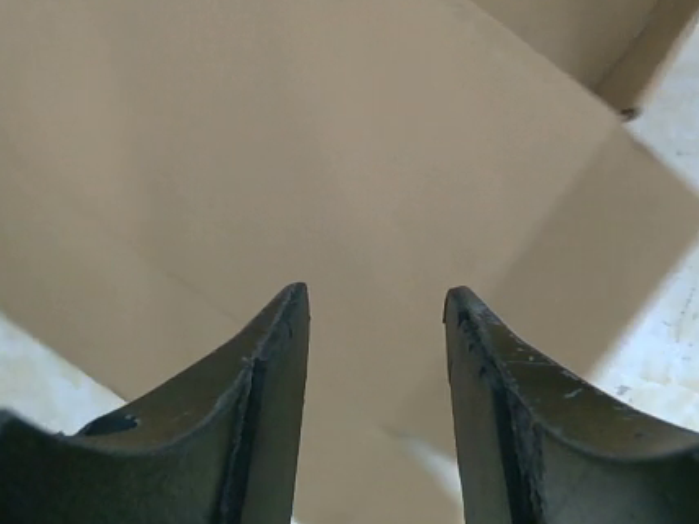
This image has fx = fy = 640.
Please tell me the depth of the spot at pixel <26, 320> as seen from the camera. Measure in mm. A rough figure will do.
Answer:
298 millimetres
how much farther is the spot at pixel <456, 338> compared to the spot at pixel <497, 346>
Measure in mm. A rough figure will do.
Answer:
25 millimetres
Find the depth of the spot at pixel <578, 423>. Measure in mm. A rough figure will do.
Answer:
74 millimetres
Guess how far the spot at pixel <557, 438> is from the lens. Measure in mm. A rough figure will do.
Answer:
66 millimetres
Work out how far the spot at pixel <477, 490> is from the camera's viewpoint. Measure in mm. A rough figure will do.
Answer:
105 millimetres
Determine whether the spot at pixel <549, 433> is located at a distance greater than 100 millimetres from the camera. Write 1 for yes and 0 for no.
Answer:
0
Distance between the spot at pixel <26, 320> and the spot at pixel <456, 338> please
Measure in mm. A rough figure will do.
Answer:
237 millimetres
